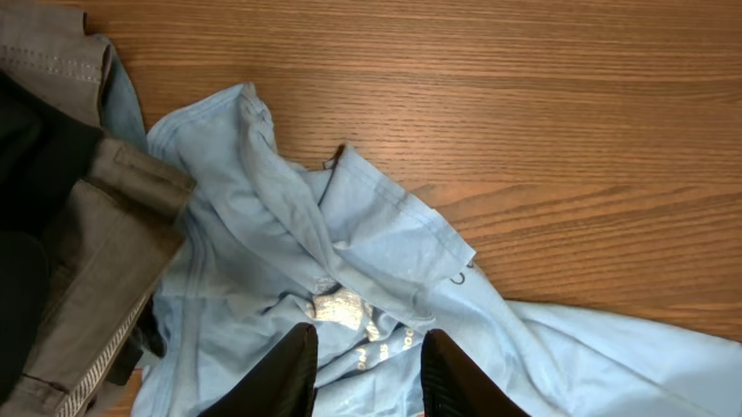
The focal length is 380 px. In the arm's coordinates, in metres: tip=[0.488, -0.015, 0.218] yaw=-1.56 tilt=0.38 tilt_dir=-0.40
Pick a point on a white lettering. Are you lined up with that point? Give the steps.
White lettering: pixel (337, 307)
Where the gripper would land: (329, 220)
Error right in the picture: about 0.006 m
Error up in the picture: about -0.071 m
Picture right, in the arm's axes = (cos(yaw), sin(yaw)) = (cos(-1.56), sin(-1.56)) = (0.011, -1.000)
Picture up, in the arm's axes = (-sin(yaw), cos(yaw)) = (1.000, 0.011)
Move = error right * picture right + error up * picture up = 0.006 * (0.011, -1.000) + (-0.071) * (1.000, 0.011) = (-0.071, -0.007) m
New position = tip + move = (0.488, -0.015) + (-0.071, -0.007) = (0.417, -0.022) m
Length of the move = sqrt((-0.071)^2 + (-0.007)^2) = 0.071 m
Lined up (within 0.02 m)? 0.071 >= 0.02, so no
